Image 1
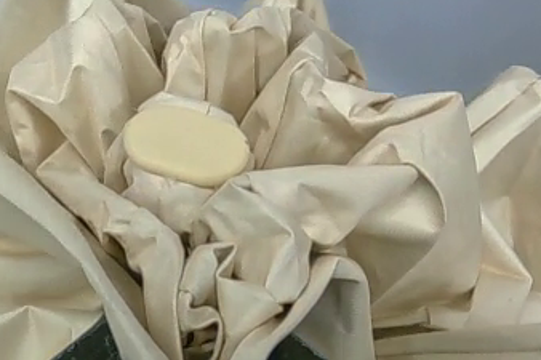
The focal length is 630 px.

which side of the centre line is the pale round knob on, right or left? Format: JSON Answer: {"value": "left"}
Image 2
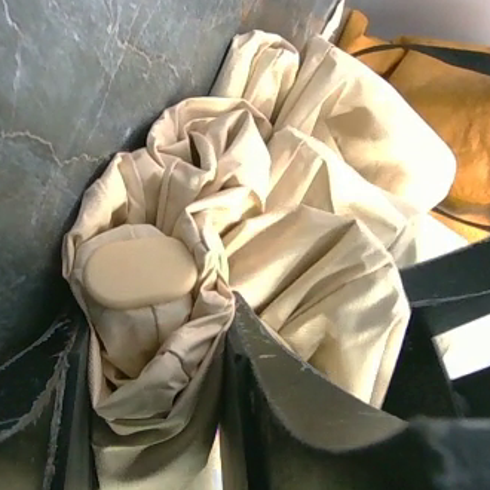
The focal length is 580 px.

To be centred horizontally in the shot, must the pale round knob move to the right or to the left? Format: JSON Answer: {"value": "right"}
